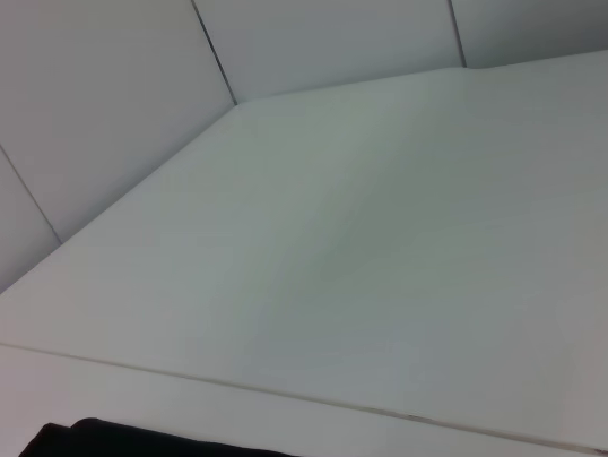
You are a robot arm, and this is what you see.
### What's the distance from my viewpoint to the point at x=466, y=127?
It's 0.755 meters away.

### Quick one: depth of the point at x=69, y=327?
0.702 meters or so.

### Measure how far the point at x=545, y=235 and the point at x=69, y=327 are from each other.
0.467 meters

